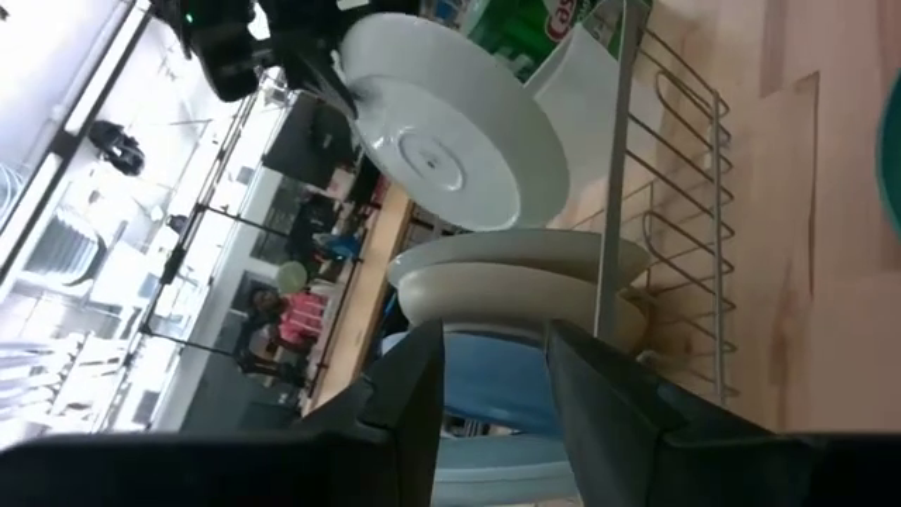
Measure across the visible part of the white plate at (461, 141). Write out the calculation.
Real size ≈ 20.1 cm
Edge pixels: (352, 27), (546, 222)
Apparent size = sqrt((546 - 352)^2 + (222 - 27)^2) = 275 px
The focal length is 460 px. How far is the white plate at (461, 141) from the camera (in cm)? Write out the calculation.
Distance = focal length * real size / apparent size = 460 * 20.1 / 275 = 33.6 cm
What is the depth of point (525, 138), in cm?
29.8
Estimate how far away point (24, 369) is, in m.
3.090
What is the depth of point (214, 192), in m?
3.563
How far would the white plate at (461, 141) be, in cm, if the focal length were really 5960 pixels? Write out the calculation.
Distance = focal length * real size / apparent size = 5960 * 20.1 / 275 = 435.6 cm
